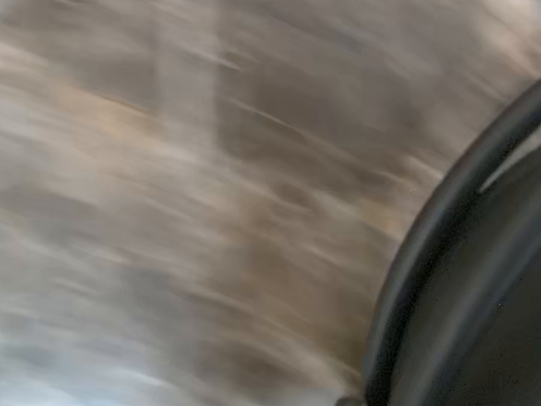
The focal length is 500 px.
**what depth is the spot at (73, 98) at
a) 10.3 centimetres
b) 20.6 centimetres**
a) 10.3 centimetres

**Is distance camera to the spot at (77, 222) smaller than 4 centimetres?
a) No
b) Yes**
a) No

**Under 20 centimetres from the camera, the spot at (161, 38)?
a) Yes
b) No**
a) Yes

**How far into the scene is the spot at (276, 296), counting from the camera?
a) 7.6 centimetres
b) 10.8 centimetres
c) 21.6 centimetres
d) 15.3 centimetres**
b) 10.8 centimetres

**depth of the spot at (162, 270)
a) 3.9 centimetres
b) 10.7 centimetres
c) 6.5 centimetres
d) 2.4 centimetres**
b) 10.7 centimetres

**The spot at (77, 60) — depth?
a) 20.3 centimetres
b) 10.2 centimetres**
b) 10.2 centimetres

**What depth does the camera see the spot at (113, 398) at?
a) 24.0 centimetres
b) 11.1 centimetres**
b) 11.1 centimetres

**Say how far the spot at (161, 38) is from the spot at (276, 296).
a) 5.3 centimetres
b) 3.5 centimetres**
a) 5.3 centimetres

